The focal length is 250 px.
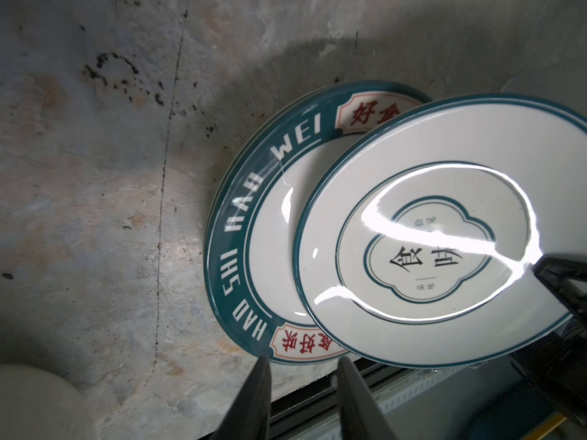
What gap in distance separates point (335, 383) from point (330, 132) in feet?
0.872

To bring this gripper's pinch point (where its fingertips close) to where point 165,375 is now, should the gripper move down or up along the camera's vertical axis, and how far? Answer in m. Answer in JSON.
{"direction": "down", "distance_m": 0.060}

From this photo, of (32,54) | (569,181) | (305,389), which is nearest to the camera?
(32,54)

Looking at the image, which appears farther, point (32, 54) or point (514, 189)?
point (514, 189)

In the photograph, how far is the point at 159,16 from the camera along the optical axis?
0.115 meters

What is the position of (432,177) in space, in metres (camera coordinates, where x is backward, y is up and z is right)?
(-0.137, 0.022, 0.079)

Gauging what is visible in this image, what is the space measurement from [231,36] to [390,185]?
0.109m

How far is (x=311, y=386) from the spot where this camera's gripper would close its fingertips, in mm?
216

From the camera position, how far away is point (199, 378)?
0.207m

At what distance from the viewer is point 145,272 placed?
0.157 m

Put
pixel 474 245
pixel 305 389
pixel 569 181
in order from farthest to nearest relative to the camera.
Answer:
pixel 305 389, pixel 474 245, pixel 569 181

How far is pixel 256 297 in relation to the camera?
0.567 feet

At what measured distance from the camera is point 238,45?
12.8 centimetres

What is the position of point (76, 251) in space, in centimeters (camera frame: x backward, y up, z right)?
(-13.9, -1.6, -11.9)

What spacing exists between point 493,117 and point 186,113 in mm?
153

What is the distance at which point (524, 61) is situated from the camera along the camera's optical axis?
0.197 metres

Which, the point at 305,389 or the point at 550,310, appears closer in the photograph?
the point at 550,310

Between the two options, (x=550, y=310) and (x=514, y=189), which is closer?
(x=514, y=189)

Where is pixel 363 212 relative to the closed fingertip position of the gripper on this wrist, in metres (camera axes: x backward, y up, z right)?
(-0.054, 0.057, 0.039)

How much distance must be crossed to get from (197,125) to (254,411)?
0.411 feet

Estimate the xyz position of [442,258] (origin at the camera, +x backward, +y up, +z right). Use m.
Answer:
(-0.168, -0.025, 0.104)

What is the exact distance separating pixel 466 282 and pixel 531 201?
64mm

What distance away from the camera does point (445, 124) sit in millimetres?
119

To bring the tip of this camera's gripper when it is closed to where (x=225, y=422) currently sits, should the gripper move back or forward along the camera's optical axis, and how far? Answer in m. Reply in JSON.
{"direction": "back", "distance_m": 0.030}

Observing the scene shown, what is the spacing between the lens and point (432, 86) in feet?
0.578

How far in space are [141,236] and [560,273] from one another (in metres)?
0.264

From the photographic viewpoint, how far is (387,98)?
0.137 m
